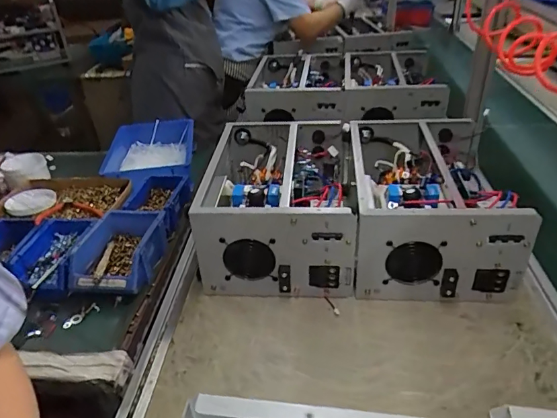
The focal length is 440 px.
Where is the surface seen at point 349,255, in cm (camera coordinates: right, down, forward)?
(11.5, 7.5, 71.7)

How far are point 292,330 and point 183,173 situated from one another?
45.7cm

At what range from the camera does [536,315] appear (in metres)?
0.71

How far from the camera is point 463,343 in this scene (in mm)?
666

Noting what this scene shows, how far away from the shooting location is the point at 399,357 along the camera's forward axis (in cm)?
65.2

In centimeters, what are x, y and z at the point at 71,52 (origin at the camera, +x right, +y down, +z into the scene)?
(-101.1, -76.7, 214.1)

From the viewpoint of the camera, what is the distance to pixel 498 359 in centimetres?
63.3

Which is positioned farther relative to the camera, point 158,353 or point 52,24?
point 52,24

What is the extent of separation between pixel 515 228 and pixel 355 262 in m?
0.25

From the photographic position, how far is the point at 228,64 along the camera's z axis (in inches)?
62.14

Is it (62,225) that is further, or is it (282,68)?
(282,68)

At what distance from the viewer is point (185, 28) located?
1.40m

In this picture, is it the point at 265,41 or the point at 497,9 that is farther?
the point at 265,41

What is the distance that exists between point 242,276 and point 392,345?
0.27 meters

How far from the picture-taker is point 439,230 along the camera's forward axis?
664mm

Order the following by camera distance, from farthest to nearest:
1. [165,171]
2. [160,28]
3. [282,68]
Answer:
[282,68]
[160,28]
[165,171]

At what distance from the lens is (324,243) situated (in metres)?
0.70

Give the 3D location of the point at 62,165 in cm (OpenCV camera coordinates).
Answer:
(-60.5, -12.1, 122.5)

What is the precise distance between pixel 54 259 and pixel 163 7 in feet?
2.87

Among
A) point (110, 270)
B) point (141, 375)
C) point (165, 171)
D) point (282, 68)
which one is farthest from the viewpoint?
point (282, 68)

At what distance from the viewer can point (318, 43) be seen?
5.222 ft

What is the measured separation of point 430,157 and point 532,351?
0.36 meters

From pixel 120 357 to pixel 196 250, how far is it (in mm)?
201
